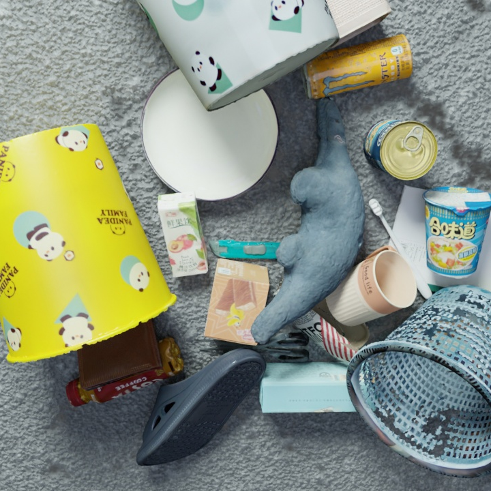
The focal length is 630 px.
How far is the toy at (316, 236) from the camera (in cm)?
86.8
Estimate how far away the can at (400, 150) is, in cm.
85.3
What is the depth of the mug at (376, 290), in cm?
89.8
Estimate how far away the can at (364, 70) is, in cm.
85.3
